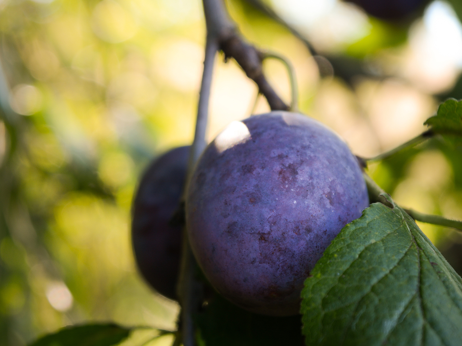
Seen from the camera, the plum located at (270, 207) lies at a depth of 12.5cm.
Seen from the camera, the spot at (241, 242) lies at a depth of 12.6cm.
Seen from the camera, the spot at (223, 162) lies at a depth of 13.3cm.
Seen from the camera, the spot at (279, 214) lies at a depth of 12.5cm.
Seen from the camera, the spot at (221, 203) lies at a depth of 12.9cm.
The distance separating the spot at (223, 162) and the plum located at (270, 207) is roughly 1.6cm.
